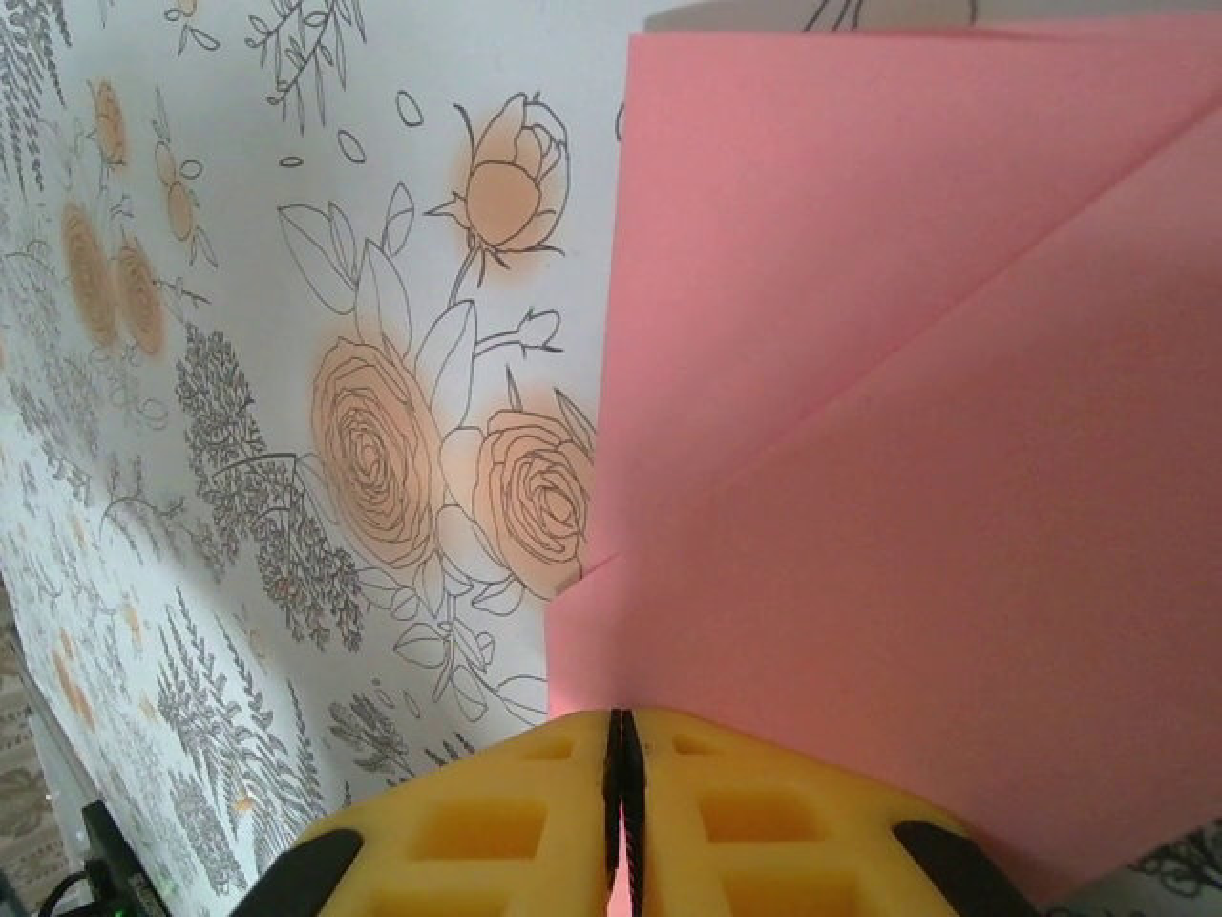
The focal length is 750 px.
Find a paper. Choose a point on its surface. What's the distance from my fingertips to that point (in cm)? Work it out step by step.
Where the fingertips would meet: at (626, 742), depth ≈ 9.3 cm
Paper: at (917, 478), depth ≈ 6.1 cm
Forward = object depth - fingertip depth = 6.1 - 9.3 = -3.2 cm
Right of the fingertips ≈ 2.3 cm
Down from the fingertips ≈ -3.4 cm
Total distance = sqrt(forward^2 + right^2 + down^2) = sqrt((-3.2)^2 + 2.3^2 + (-3.4)^2) = 5.2 cm
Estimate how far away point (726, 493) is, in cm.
7.4
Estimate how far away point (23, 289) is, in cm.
26.6
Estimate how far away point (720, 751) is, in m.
0.077
